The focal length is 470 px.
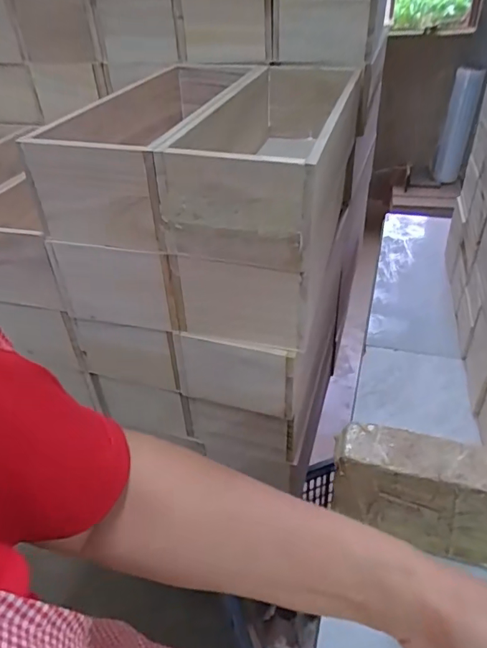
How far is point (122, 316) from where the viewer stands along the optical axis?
477 millimetres

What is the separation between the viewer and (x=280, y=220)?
0.36 m

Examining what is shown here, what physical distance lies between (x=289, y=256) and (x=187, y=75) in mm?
379

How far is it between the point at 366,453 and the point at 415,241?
0.59 m

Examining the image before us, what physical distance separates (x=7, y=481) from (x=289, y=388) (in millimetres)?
296

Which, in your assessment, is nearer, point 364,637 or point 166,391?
point 364,637

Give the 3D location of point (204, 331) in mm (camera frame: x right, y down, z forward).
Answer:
(-38, 7, 457)

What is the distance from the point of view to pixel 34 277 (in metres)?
0.48

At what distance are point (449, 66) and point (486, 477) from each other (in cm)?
203.2

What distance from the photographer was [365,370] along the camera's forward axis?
0.60 m

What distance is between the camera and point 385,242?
857mm

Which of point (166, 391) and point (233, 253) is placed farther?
point (166, 391)

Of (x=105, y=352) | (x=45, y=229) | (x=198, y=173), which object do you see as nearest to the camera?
(x=198, y=173)

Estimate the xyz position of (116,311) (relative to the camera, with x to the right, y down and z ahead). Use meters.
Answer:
(-0.128, -0.012, 0.477)

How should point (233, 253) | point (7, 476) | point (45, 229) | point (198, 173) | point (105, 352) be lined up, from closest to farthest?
point (7, 476)
point (198, 173)
point (233, 253)
point (45, 229)
point (105, 352)

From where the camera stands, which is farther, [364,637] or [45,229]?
[45,229]

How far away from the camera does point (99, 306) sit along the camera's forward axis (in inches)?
18.86

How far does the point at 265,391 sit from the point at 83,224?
23.8 cm

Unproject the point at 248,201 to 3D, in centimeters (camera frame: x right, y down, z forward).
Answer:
(0.4, -9.3, 35.6)

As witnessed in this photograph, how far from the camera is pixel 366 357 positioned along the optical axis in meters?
0.62

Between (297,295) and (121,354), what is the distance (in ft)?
0.73

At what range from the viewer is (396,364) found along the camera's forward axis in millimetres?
599

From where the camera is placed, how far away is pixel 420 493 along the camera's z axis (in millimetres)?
364
